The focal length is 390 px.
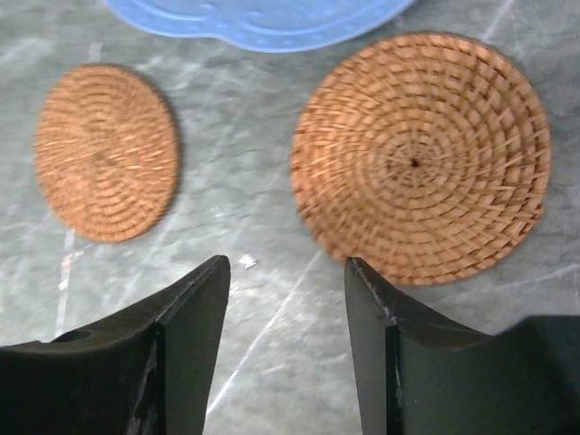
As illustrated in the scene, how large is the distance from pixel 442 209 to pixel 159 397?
0.426 ft

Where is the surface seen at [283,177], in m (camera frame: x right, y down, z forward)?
(-0.003, -0.020, 0.191)

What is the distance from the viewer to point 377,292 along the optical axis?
10.2 centimetres

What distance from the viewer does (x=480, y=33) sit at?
15.6 centimetres

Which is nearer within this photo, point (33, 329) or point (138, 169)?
point (138, 169)

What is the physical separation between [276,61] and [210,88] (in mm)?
37

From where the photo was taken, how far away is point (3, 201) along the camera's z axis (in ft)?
0.842

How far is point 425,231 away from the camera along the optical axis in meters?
0.167

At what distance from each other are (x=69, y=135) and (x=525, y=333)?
0.248 m

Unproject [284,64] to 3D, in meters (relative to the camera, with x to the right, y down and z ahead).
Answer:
(-0.003, -0.072, 0.185)

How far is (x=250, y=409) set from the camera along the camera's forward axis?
8.27 inches

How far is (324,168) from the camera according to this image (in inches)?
7.02

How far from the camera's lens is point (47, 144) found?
0.233m

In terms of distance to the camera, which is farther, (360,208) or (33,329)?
(33,329)

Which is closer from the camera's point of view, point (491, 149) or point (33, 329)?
point (491, 149)

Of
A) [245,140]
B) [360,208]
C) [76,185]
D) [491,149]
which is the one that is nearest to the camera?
[491,149]

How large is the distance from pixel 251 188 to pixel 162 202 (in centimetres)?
5.0

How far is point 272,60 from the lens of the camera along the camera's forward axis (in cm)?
18.7

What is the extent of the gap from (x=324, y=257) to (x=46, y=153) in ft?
0.579

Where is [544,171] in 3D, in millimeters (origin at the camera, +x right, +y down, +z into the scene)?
(99, -18, 148)

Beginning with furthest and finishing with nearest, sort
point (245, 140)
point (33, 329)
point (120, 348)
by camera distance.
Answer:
point (33, 329) → point (245, 140) → point (120, 348)

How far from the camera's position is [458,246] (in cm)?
16.3

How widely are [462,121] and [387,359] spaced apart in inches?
4.52
